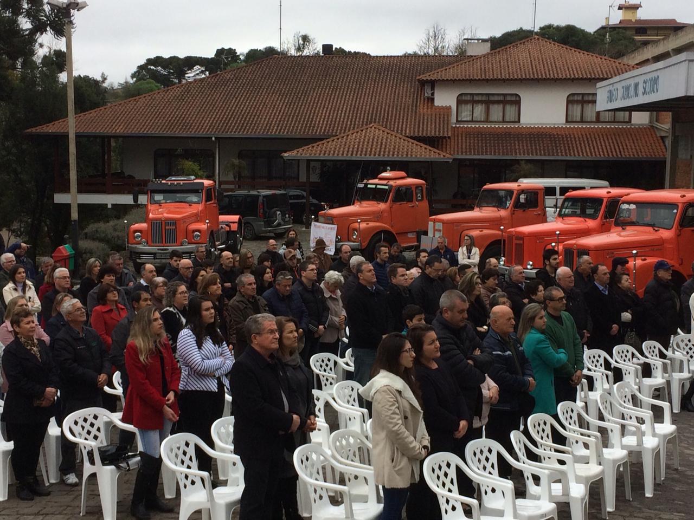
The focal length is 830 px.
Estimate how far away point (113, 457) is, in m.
6.332
